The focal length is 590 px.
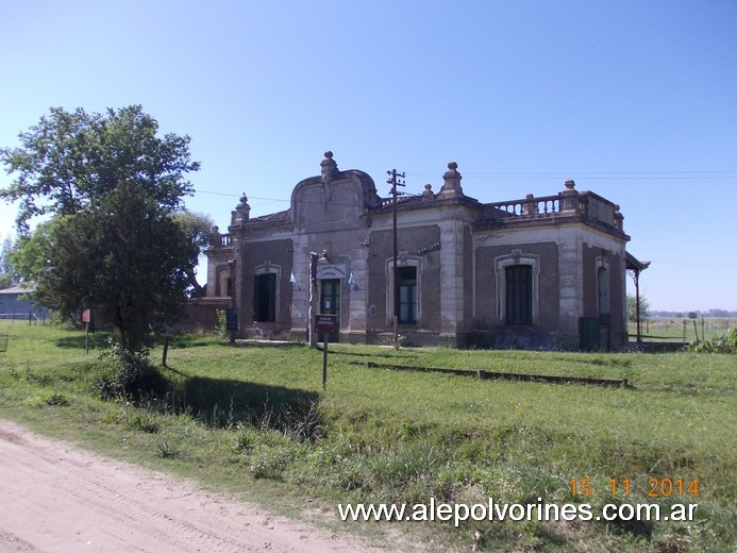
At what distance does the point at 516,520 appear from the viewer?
5465mm

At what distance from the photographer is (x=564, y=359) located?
15398mm

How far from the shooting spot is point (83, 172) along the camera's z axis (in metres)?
30.1

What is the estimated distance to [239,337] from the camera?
1069 inches

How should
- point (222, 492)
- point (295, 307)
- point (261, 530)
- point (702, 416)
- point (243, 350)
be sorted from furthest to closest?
1. point (295, 307)
2. point (243, 350)
3. point (702, 416)
4. point (222, 492)
5. point (261, 530)

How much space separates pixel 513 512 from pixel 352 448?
329cm

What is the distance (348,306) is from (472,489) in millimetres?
17632

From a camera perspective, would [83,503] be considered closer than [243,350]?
Yes

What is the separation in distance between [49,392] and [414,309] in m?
13.1

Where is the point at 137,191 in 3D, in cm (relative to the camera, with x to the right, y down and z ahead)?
(-566, -207, 1441)

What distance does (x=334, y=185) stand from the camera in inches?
958

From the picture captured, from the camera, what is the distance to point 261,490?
670 centimetres

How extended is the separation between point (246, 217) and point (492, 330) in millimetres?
13039

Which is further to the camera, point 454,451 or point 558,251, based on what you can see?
point 558,251

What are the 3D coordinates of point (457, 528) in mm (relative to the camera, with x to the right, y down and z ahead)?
(837, 2358, 5508)

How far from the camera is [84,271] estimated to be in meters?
13.2

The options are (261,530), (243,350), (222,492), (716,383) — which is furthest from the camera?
(243,350)

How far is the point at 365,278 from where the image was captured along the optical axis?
23.4 metres

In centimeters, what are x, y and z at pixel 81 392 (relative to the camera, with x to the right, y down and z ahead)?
(-667, 271, 1366)

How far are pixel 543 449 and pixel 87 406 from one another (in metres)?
8.78

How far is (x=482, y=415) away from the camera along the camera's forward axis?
28.2 ft

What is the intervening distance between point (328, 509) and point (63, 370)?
1198 cm
